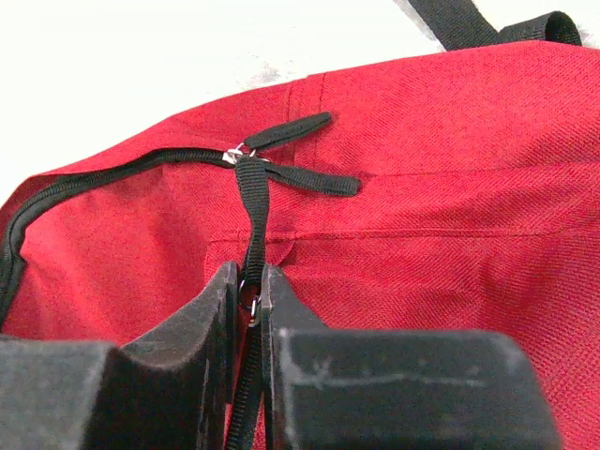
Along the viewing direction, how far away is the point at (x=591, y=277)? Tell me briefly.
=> From where the picture was taken, the point at (x=591, y=277) is about 15.8 cm away.
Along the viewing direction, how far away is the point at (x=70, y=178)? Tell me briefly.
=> From where the picture was taken, the point at (x=70, y=178) is about 21.2 cm away.
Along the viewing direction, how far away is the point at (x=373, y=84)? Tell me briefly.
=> From where the picture was taken, the point at (x=373, y=84) is about 20.5 cm away.
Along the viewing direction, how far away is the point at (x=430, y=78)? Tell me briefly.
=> From where the picture was taken, the point at (x=430, y=78) is about 19.7 cm away.
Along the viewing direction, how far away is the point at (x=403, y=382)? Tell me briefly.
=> From where the picture was taken, the point at (x=403, y=382) is about 3.3 cm away.
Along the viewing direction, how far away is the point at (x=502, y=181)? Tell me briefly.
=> From where the picture was taken, the point at (x=502, y=181) is about 17.8 cm away.
